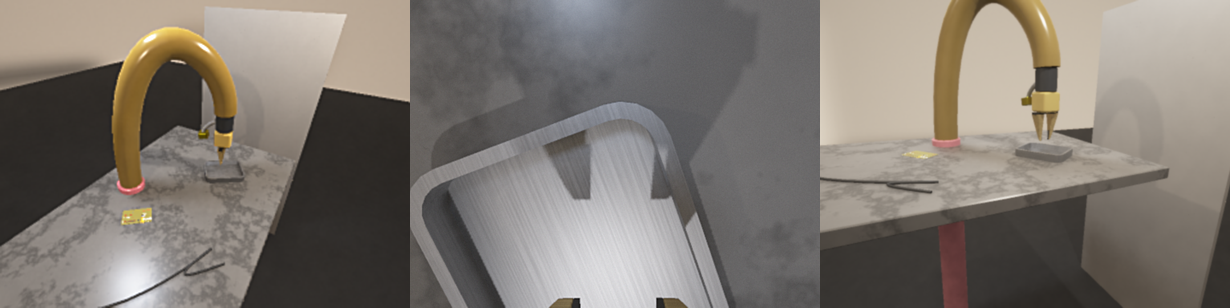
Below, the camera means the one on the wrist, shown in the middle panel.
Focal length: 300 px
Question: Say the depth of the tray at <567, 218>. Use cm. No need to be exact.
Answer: Its depth is about 14 cm.

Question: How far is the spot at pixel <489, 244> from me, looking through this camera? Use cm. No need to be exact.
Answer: The depth is 14 cm.

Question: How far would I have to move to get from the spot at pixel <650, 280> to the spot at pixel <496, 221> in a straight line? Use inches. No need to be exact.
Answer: Just about 3 in.

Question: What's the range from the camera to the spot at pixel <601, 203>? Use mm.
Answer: Approximately 137 mm.

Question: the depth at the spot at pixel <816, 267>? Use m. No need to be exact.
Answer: The spot at pixel <816, 267> sits about 0.15 m away.

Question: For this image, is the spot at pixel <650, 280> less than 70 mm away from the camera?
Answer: Nope.

